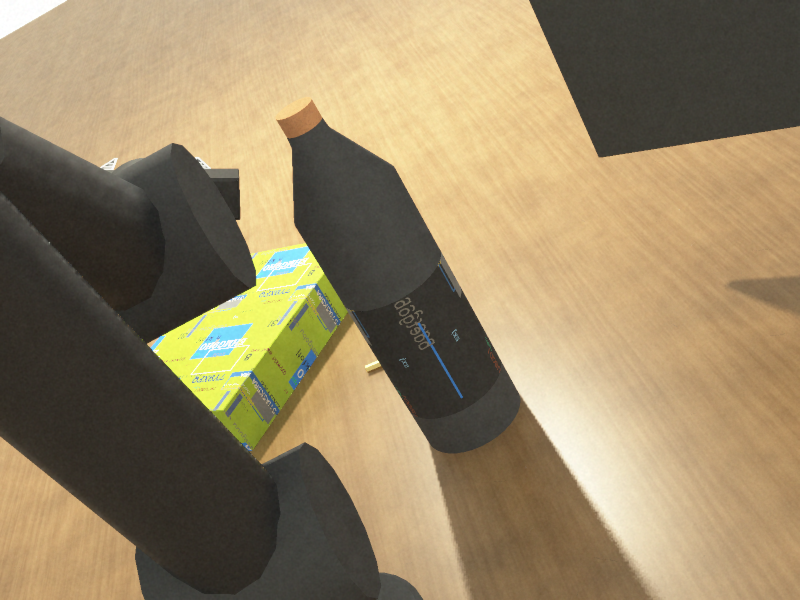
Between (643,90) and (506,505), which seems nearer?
(506,505)

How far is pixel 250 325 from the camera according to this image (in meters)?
1.15

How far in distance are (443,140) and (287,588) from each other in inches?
36.39

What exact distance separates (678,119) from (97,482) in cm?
57.0

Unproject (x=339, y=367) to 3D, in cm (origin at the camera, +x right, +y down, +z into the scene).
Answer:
(-6.2, 6.9, 110.9)

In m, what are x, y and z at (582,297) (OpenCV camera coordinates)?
(0.168, -0.002, 1.002)

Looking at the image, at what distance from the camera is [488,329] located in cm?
103.4

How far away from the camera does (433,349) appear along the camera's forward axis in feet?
2.78

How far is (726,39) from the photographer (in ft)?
2.72

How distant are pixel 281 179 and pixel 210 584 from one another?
108.1 cm

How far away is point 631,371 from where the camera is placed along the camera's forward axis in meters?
0.88

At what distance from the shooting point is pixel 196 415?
1.912ft

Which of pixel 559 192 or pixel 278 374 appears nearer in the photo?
pixel 278 374

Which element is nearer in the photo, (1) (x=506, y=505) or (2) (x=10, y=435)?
(2) (x=10, y=435)

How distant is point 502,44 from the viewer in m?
1.67

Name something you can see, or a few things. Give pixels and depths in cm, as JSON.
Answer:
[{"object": "bottle", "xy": [396, 285], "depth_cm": 81.9}]

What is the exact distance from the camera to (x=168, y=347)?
3.962 feet

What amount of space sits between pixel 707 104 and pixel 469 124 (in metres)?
0.62
